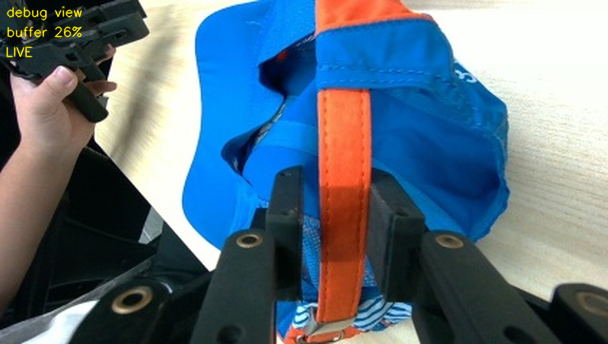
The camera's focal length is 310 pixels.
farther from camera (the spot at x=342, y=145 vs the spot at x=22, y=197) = the spot at x=22, y=197
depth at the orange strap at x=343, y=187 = 91 mm
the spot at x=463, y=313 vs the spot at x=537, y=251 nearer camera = the spot at x=463, y=313
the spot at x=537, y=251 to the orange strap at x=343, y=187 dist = 84 mm
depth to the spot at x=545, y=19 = 124 mm
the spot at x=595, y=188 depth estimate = 108 mm
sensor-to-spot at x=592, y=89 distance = 112 mm
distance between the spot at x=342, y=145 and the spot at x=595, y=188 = 93 mm
